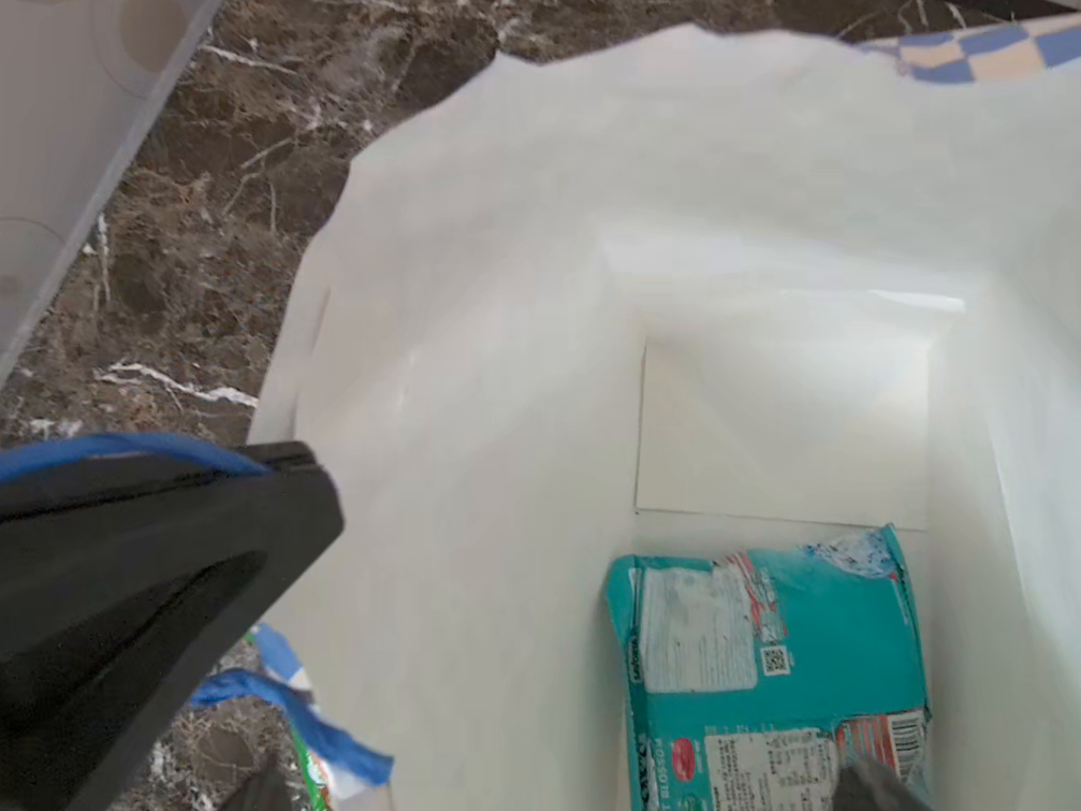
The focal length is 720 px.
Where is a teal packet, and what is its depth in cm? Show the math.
Position in the image: (765, 639)
Edge pixels: (629, 714), (924, 680)
Apparent size = √((924 − 629)² + (714 − 680)²) = 297 px
Actual size ≈ 13.7 cm
Distance = focal length × actual size ÷ apparent size = 720 × 13.7 ÷ 297 = 33.2 cm
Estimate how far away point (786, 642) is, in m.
0.347
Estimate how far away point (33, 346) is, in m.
0.526
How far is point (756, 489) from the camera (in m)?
0.383
